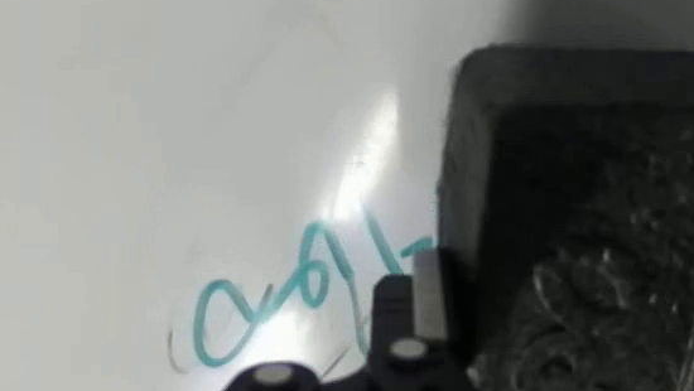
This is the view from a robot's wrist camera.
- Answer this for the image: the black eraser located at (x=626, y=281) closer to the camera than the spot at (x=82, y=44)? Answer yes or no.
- yes
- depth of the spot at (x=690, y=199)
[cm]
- 13.9 cm
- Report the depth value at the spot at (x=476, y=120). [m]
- 0.141 m
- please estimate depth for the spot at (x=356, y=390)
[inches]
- 5.0 in
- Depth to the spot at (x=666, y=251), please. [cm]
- 14.2 cm
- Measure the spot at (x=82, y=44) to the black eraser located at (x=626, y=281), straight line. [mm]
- 127 mm
